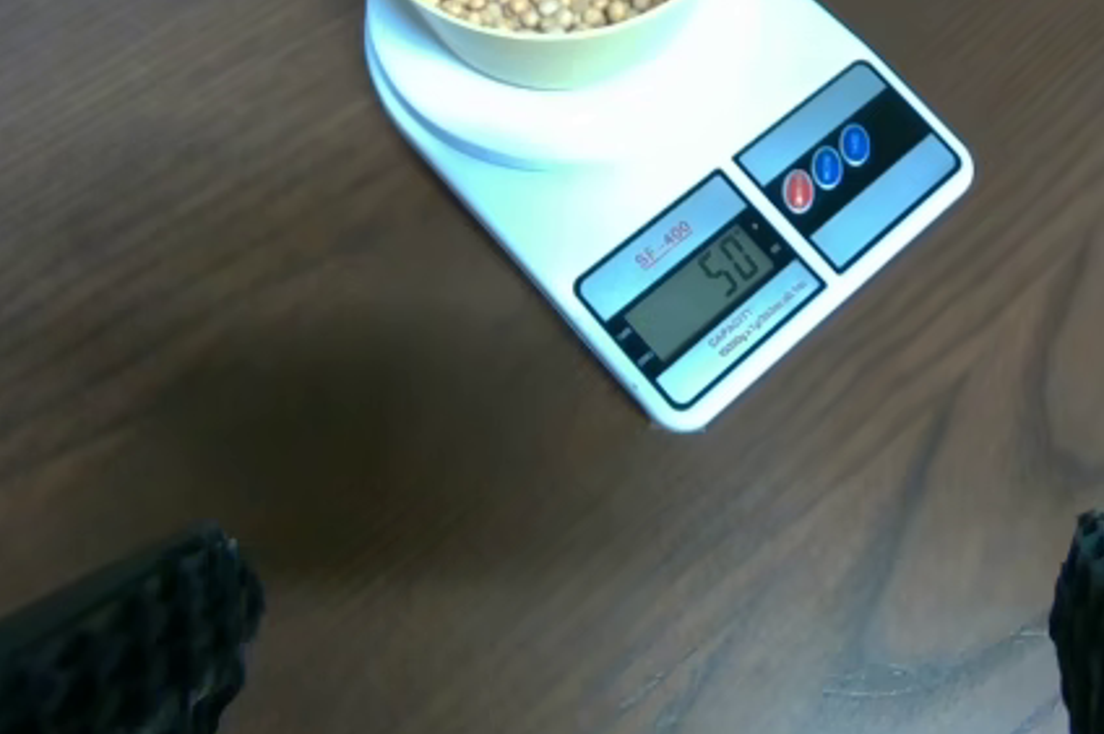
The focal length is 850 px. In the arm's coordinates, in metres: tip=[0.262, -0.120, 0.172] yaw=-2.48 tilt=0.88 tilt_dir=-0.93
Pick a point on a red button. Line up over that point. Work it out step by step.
Red button: at (798, 183)
Where the gripper would land: (643, 630)
Gap right in the picture ≈ 0.051 m
Gap up in the picture ≈ 0.144 m
Picture right, in the arm's axes = (cos(yaw), sin(yaw)) = (cos(-2.48), sin(-2.48)) = (-0.789, -0.614)
Picture up, in the arm's axes = (-sin(yaw), cos(yaw)) = (0.614, -0.789)
Move = gap right · picture right + gap up · picture up = 0.051 · (-0.789, -0.614) + 0.144 · (0.614, -0.789) = (0.048, -0.145) m
Target = tip + move = (0.262, -0.120) + (0.048, -0.145) = (0.310, -0.265) m
Length of the move = √(0.048² + (-0.145)²) = 0.153 m
Already lined up (within 0.02 m)? 0.153 ≥ 0.02, so no
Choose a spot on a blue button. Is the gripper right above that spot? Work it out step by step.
Blue button: at (855, 139)
Where the gripper would land: (643, 630)
Gap right in the picture ≈ 0.073 m
Gap up in the picture ≈ 0.162 m
Picture right, in the arm's axes = (cos(yaw), sin(yaw)) = (cos(-2.48), sin(-2.48)) = (-0.789, -0.614)
Picture up, in the arm's axes = (-sin(yaw), cos(yaw)) = (0.614, -0.789)
Move = gap right · picture right + gap up · picture up = 0.073 · (-0.789, -0.614) + 0.162 · (0.614, -0.789) = (0.042, -0.173) m
Target = tip + move = (0.262, -0.120) + (0.042, -0.173) = (0.304, -0.293) m
Length of the move = √(0.042² + (-0.173)²) = 0.178 m
Lined up (within 0.02 m)? 0.178 ≥ 0.02, so no
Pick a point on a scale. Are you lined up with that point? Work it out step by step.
Scale: at (699, 191)
Where the gripper would land: (643, 630)
Gap right in the picture ≈ 0.016 m
Gap up in the picture ≈ 0.138 m
Picture right, in the arm's axes = (cos(yaw), sin(yaw)) = (cos(-2.48), sin(-2.48)) = (-0.789, -0.614)
Picture up, in the arm's axes = (-sin(yaw), cos(yaw)) = (0.614, -0.789)
Move = gap right · picture right + gap up · picture up = 0.016 · (-0.789, -0.614) + 0.138 · (0.614, -0.789) = (0.072, -0.119) m
Target = tip + move = (0.262, -0.120) + (0.072, -0.119) = (0.334, -0.239) m
Length of the move = √(0.072² + (-0.119)²) = 0.139 m
Lined up (within 0.02 m)? 0.139 ≥ 0.02, so no
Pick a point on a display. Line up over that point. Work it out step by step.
Display: at (722, 274)
Where the gripper would land: (643, 630)
Gap right in the picture ≈ 0.024 m
Gap up in the picture ≈ 0.109 m
Picture right, in the arm's axes = (cos(yaw), sin(yaw)) = (cos(-2.48), sin(-2.48)) = (-0.789, -0.614)
Picture up, in the arm's axes = (-sin(yaw), cos(yaw)) = (0.614, -0.789)
Move = gap right · picture right + gap up · picture up = 0.024 · (-0.789, -0.614) + 0.109 · (0.614, -0.789) = (0.048, -0.101) m
Target = tip + move = (0.262, -0.120) + (0.048, -0.101) = (0.310, -0.221) m
Length of the move = √(0.048² + (-0.101)²) = 0.112 m
Already lined up (within 0.02 m)? 0.112 ≥ 0.02, so no
